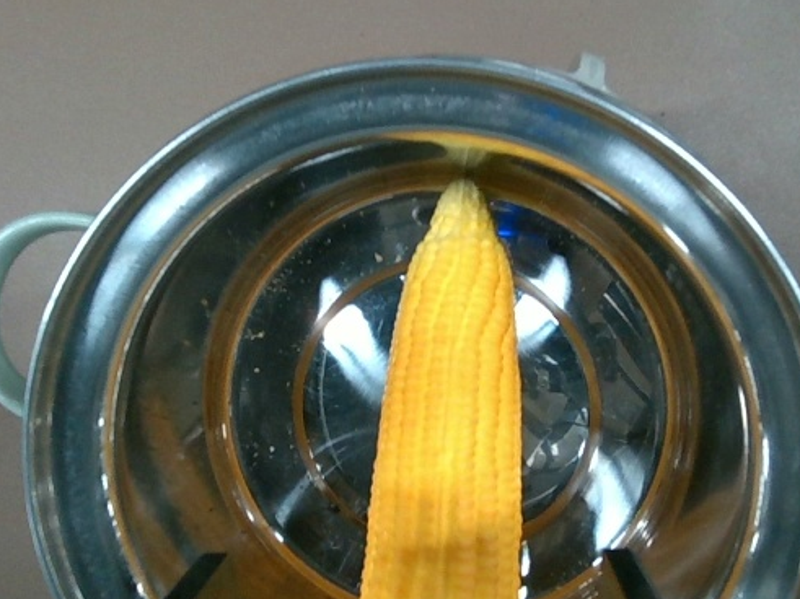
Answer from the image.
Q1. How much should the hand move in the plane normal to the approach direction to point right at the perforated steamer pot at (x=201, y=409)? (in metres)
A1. Left by 0.086m, then up by 0.022m

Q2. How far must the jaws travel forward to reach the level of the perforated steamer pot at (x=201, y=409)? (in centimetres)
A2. 7.4cm

